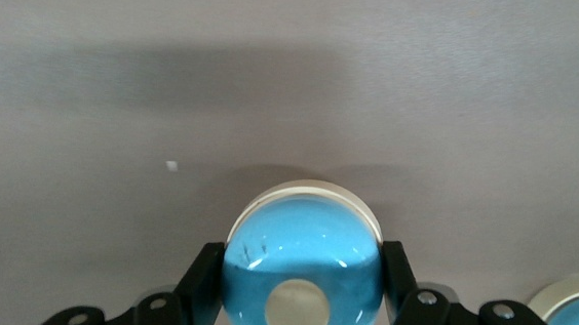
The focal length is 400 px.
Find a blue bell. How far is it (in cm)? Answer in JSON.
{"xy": [302, 262], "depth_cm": 12.6}
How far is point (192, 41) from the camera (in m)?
0.186
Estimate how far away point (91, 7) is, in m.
0.184
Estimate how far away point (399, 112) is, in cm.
19.2
